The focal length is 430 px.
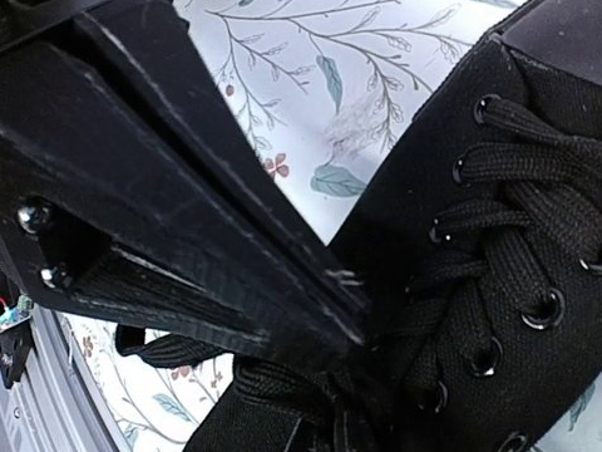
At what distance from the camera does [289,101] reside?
19.1 cm

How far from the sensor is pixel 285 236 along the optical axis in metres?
0.072

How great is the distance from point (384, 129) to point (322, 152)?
28 millimetres

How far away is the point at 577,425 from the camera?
3.86 inches

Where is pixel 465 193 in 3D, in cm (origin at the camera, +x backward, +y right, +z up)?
(-9.9, 4.0, 0.8)

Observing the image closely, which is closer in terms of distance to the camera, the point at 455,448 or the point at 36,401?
the point at 455,448

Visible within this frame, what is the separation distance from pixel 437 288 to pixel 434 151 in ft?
0.125

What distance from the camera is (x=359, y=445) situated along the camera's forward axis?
7.4 cm

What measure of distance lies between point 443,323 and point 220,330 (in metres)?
0.048

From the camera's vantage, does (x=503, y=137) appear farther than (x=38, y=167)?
Yes

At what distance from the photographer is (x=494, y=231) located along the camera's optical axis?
0.088m

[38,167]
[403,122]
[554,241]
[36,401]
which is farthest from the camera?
[36,401]

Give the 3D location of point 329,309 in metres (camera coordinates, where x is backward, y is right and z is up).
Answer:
(-0.073, 0.005, -0.014)

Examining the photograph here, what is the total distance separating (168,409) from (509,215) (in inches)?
7.04

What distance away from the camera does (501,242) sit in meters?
0.085

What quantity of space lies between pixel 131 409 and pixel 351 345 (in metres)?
0.186

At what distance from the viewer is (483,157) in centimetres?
9.5

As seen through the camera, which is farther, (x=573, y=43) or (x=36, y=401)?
(x=36, y=401)

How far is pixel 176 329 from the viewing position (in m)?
0.087

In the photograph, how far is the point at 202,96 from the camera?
0.073m

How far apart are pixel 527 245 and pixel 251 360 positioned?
0.066 m

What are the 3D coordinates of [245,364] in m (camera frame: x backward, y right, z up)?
(-0.094, -0.013, -0.032)

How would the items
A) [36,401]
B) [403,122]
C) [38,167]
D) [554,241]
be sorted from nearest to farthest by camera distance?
[38,167] → [554,241] → [403,122] → [36,401]
